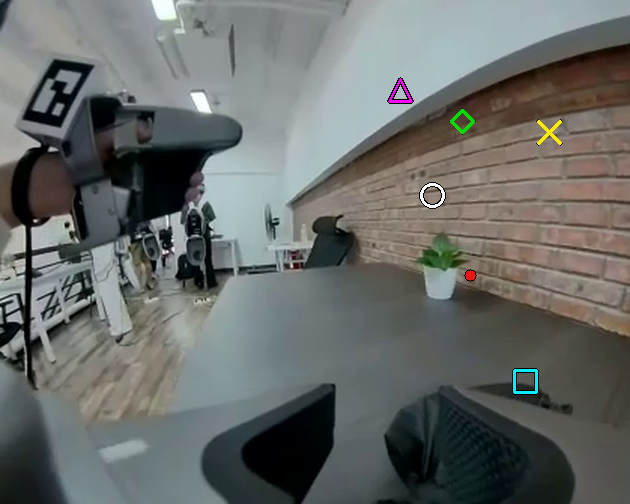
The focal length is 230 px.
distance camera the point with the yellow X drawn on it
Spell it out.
Thirty-four centimetres.

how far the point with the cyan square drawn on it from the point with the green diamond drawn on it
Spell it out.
Eighty-two centimetres.

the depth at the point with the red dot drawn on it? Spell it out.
Sixty-four centimetres.

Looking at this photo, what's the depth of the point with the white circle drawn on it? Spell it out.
Eighty-two centimetres.

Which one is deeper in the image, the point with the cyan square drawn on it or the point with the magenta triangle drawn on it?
The point with the magenta triangle drawn on it.

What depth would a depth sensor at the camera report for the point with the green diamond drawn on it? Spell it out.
Sixty-three centimetres.

